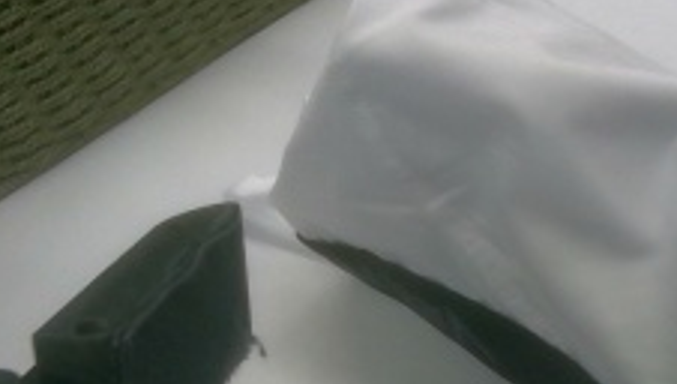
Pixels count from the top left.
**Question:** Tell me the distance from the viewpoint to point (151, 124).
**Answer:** 39 centimetres

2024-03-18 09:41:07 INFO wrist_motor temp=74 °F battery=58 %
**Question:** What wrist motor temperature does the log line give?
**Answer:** The log line gives a wrist motor temperature of 74 °F.

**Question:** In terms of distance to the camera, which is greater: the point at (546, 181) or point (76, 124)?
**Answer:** Point (76, 124)

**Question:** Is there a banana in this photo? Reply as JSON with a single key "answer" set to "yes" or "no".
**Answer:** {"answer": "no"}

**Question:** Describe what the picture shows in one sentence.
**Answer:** A wrinkled white sheet-like material covers much of the right side above a pale surface, with a dark gripper finger at the lower left and a green woven texture in the top left corner.

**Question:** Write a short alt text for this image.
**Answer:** Blurry close-up of crumpled white material near dark gripper parts on a white surface.

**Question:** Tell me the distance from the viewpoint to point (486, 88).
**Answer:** 15 centimetres

